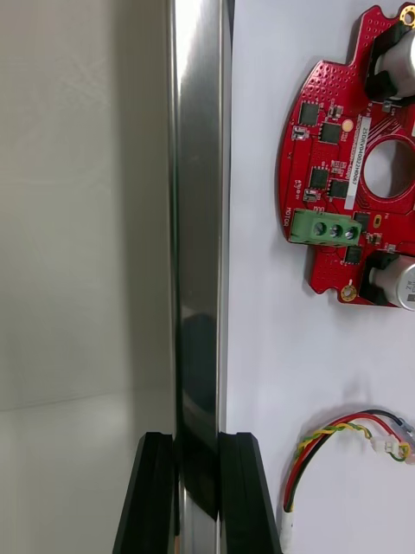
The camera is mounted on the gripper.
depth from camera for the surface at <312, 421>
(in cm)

16.9 centimeters.

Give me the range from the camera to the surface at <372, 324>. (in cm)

16.4 centimeters.

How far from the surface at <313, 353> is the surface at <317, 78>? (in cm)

11.6 centimeters.

